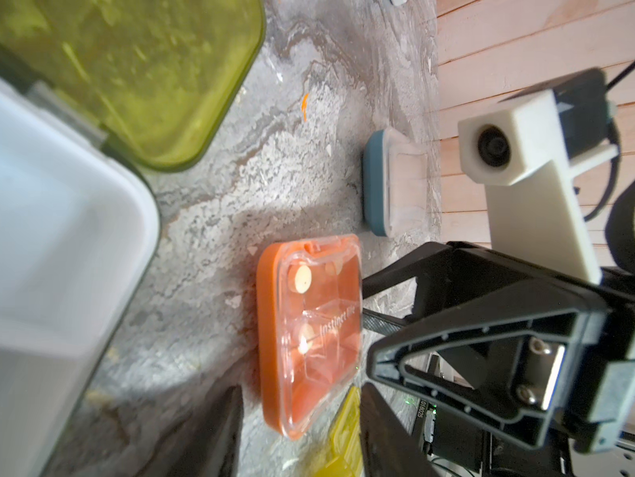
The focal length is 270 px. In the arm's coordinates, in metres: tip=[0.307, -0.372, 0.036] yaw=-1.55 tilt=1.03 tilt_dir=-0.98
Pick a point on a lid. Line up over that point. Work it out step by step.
Lid: pixel (308, 272)
Going straight down, the gripper lands at: (291, 391)
Error right in the picture ≈ 0.013 m
Error up in the picture ≈ 0.040 m
Picture right, in the arm's axes = (cos(yaw), sin(yaw)) = (cos(-1.55), sin(-1.55)) = (0.021, -1.000)
Picture up, in the arm's axes = (-sin(yaw), cos(yaw)) = (1.000, 0.021)
Move = error right · picture right + error up · picture up = 0.013 · (0.021, -1.000) + 0.040 · (1.000, 0.021) = (0.040, -0.012) m
New position = tip + move = (0.307, -0.372) + (0.040, -0.012) = (0.347, -0.384) m
Length of the move = √(0.040² + (-0.012)²) = 0.042 m
Lined up already (within 0.02 m)? 0.042 ≥ 0.02, so no
